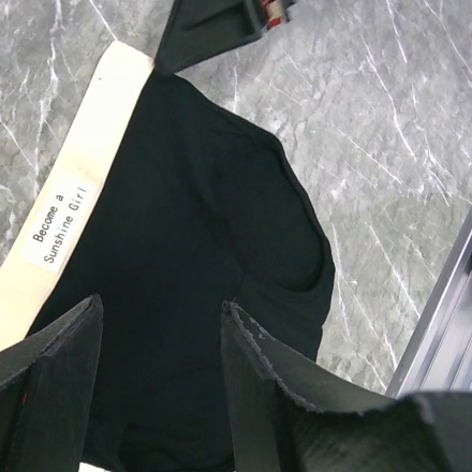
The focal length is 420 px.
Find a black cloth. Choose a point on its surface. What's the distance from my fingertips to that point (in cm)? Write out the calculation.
Where the fingertips would meet: pixel (161, 310), depth ≈ 14.9 cm
Black cloth: pixel (204, 222), depth ≈ 31.3 cm
Forward = object depth - fingertip depth = 31.3 - 14.9 = 16.4 cm
Right of the fingertips ≈ 2.6 cm
Down from the fingertips ≈ -4.6 cm
Total distance = √(forward² + right² + down²) = √(16.4² + 2.6² + (-4.6)²) = 17.2 cm
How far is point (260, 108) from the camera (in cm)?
35.1
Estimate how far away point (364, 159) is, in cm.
37.8
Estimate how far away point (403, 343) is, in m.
0.360
